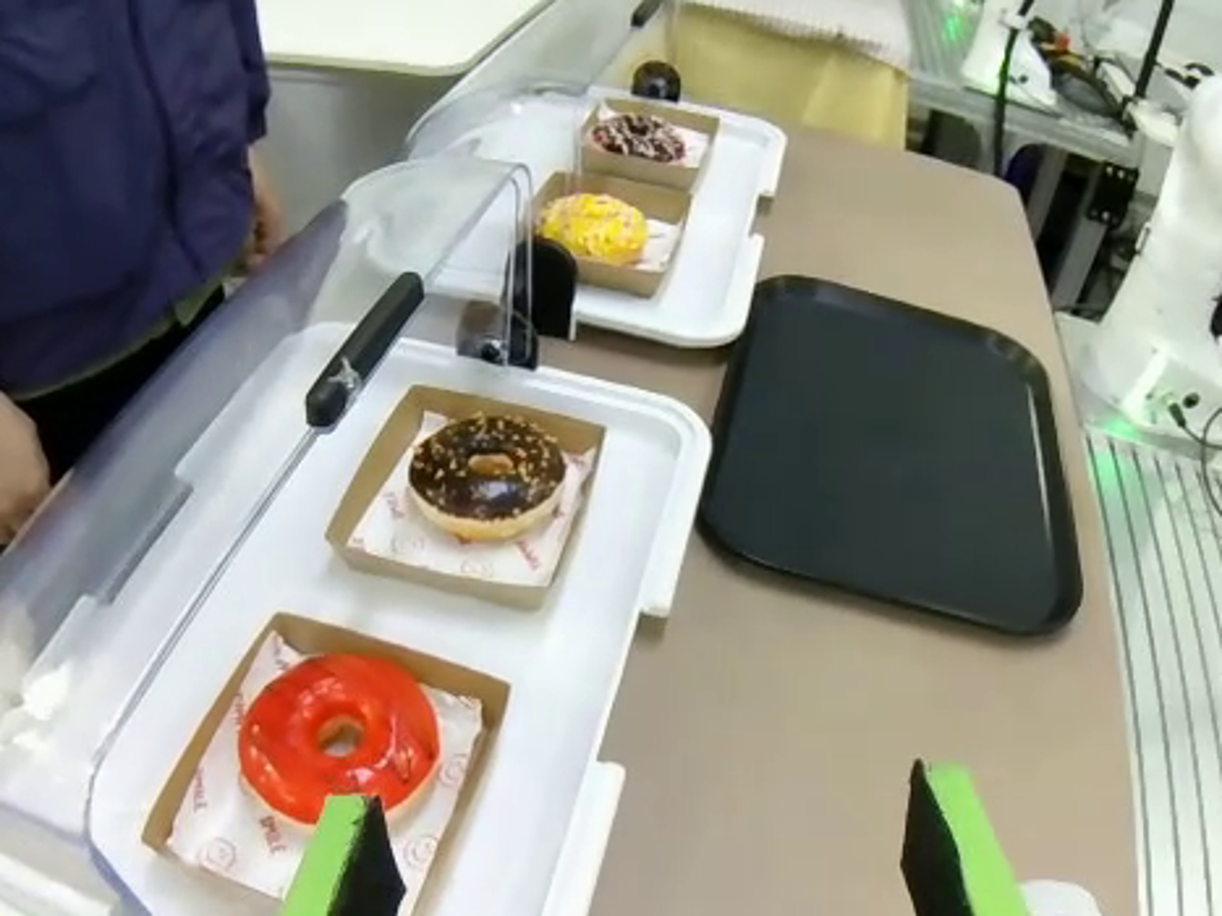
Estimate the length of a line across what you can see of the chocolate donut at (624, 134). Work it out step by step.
Physical size: about 9.0 cm
Edges: (595, 127), (683, 144)
Size in pixels = sqrt((683 - 595)^2 + (144 - 127)^2) = 90 px
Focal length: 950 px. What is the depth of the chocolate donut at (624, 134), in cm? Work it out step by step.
Distance = focal length * physical size / size in pixels = 950 * 9.0 / 90 = 95.0 cm
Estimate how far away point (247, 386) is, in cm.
38.5
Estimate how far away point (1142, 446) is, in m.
0.90
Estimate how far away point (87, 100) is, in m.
0.53
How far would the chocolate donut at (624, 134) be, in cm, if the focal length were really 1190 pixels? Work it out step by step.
Distance = focal length * physical size / size in pixels = 1190 * 9.0 / 90 = 119.0 cm
